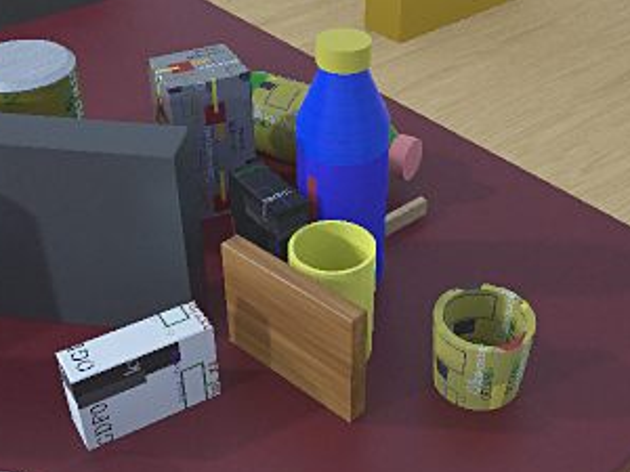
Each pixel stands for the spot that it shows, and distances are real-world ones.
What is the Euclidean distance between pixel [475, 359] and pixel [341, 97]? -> 0.156 m
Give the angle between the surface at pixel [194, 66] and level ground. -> 0 deg
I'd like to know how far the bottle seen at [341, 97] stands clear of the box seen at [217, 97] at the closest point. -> 0.062 m
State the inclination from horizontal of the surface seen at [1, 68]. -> 0 deg
